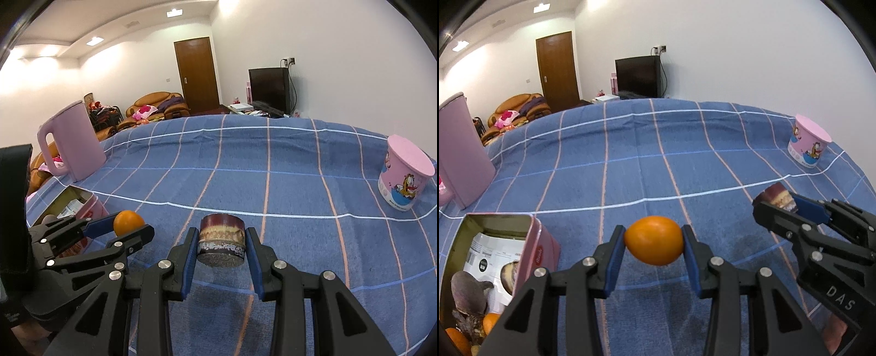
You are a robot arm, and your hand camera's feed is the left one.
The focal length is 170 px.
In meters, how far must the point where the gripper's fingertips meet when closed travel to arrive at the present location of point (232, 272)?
0.043

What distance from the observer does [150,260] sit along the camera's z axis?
0.159 meters

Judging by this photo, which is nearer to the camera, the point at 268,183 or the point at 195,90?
the point at 268,183

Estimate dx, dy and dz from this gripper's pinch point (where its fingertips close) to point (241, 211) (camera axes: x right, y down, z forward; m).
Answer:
(0.024, -0.009, 0.072)

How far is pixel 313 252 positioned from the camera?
0.453ft

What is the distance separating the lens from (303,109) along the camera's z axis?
1.263 meters

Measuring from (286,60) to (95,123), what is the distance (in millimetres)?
4018

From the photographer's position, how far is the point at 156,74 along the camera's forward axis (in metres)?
3.201

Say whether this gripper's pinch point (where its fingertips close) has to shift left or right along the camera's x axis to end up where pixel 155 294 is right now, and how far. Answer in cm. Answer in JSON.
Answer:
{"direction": "left", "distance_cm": 2.8}

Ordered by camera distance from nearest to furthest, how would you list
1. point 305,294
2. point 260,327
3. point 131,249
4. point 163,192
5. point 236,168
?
1. point 305,294
2. point 260,327
3. point 131,249
4. point 163,192
5. point 236,168

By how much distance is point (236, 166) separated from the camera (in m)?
0.278

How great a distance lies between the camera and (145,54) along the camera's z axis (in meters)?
2.795

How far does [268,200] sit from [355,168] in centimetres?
18.1

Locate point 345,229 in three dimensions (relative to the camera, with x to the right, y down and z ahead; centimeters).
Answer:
(13.9, 4.6, 14.5)

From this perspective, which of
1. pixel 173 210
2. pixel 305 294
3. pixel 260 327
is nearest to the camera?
pixel 305 294

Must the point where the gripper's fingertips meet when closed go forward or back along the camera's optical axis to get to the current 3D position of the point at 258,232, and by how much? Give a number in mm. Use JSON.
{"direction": "forward", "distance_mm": 42}

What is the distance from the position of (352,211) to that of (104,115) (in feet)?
14.130

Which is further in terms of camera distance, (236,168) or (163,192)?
(236,168)

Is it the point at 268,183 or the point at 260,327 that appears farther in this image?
the point at 268,183

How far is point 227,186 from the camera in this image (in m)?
0.241

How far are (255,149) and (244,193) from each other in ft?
0.323

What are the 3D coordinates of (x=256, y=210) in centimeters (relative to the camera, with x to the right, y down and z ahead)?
(4.3, 2.7, 19.8)

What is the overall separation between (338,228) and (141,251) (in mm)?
225

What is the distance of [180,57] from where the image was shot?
3119 millimetres

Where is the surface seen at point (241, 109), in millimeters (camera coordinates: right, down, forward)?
(250, -952, 1873)

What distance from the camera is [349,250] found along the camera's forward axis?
0.124 metres

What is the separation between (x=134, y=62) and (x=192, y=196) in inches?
178.40
